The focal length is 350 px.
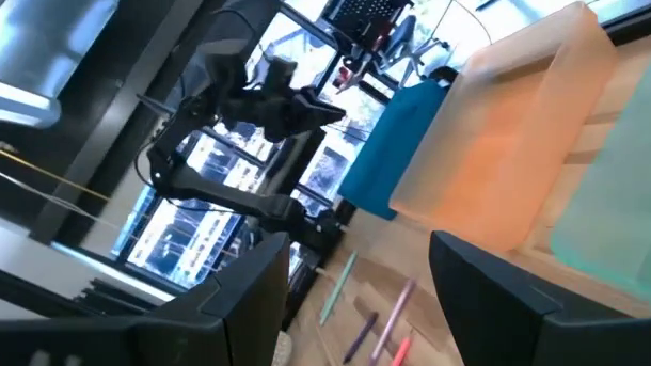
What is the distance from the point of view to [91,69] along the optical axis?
2852 millimetres

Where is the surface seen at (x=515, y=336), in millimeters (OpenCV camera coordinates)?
(36, 29, 64)

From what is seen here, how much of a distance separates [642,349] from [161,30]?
348.3 cm

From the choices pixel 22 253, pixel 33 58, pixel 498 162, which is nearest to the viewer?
pixel 498 162

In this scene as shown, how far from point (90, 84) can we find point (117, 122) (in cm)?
35.5

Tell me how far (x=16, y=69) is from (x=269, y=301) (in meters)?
3.265

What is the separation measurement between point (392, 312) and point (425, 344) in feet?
0.262

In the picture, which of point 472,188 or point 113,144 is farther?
point 113,144

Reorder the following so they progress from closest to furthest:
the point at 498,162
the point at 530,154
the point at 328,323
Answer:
the point at 530,154 → the point at 498,162 → the point at 328,323

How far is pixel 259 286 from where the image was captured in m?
0.074

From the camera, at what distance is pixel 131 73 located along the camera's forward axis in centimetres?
292.2

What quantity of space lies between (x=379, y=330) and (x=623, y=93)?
0.377 m

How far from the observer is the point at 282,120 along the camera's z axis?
557 mm

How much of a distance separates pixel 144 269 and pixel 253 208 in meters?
2.855

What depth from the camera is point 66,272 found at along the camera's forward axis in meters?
2.846

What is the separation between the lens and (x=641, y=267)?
229 millimetres

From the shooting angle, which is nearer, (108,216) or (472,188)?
(472,188)

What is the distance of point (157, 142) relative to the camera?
67.4 centimetres

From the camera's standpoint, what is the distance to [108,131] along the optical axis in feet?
9.577

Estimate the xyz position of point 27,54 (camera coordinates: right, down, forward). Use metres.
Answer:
(-2.089, -0.896, 2.448)

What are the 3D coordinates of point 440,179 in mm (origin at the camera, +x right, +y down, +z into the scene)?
(166, -4, 495)

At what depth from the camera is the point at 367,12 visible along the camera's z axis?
240.0cm

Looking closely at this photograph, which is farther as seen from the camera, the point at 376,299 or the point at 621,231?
the point at 376,299
